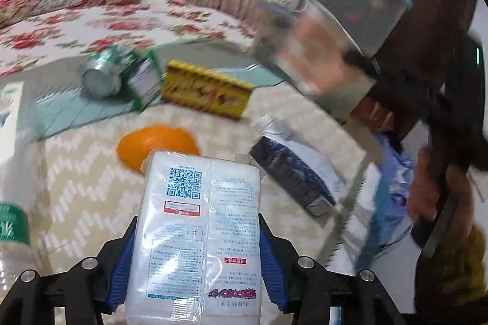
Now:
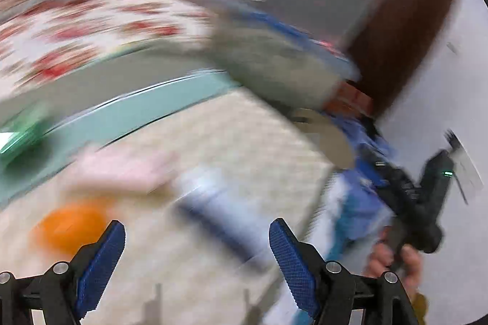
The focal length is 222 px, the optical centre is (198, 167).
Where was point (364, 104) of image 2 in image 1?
[388, 120]
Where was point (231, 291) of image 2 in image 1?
[309, 225]
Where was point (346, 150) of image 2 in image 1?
[376, 149]
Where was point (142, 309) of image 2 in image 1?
hidden
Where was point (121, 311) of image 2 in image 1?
hidden
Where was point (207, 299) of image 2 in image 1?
[292, 228]
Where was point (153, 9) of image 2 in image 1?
[199, 18]
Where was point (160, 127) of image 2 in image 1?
hidden
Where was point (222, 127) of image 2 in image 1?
[281, 107]
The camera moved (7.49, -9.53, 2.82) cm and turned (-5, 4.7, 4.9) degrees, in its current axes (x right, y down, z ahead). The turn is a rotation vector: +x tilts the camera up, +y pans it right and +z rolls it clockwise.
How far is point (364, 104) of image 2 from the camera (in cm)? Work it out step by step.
Match in image 1: (388, 120)
Lens distortion: too large to triangulate
Depth by eye ≈ 97.9 cm
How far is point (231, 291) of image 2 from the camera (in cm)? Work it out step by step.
Match in image 1: (309, 225)
Lens distortion: too large to triangulate
Depth by eye ≈ 20.6 cm
